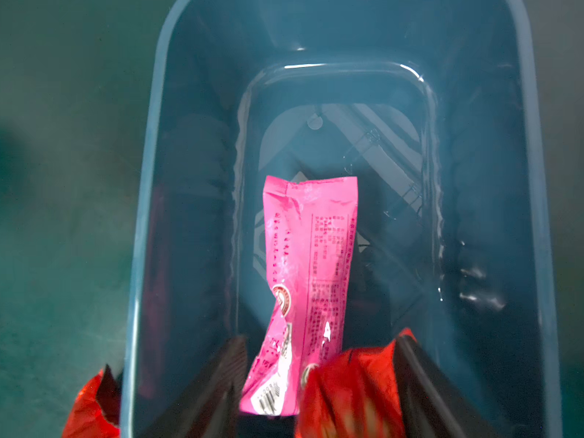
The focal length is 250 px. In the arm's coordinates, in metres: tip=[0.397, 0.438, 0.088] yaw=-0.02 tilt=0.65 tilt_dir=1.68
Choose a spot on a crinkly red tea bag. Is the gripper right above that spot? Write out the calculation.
Crinkly red tea bag: pixel (353, 390)
Going straight down, the gripper lands at: (321, 339)
Offset right in the image ≈ 0.013 m
Offset up in the image ≈ -0.016 m
Image right, in the arm's axes = (cos(yaw), sin(yaw)) = (cos(-0.02), sin(-0.02)) = (1.000, -0.020)
Image up, in the arm's axes = (-sin(yaw), cos(yaw)) = (0.020, 1.000)
Move = offset right * image right + offset up * image up = 0.013 * (1.000, -0.020) + (-0.016) * (0.020, 1.000) = (0.013, -0.016) m
Goal = tip + move = (0.397, 0.438) + (0.013, -0.016) = (0.410, 0.422) m
Distance to move = sqrt(0.013^2 + (-0.016)^2) = 0.021 m
Lined up (within 0.02 m)? 0.021 >= 0.02, so no
